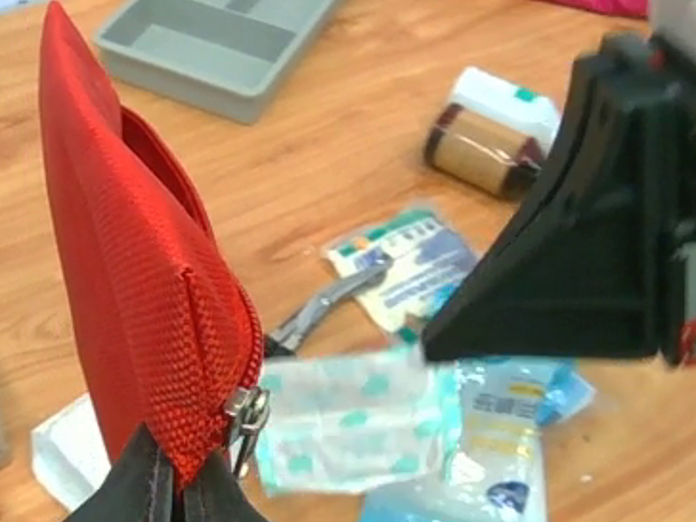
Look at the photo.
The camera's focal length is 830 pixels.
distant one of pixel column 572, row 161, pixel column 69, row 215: Pixel column 572, row 161
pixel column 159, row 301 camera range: 118mm
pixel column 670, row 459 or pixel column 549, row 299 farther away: Pixel column 670, row 459
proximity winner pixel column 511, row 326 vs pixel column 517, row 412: Pixel column 511, row 326
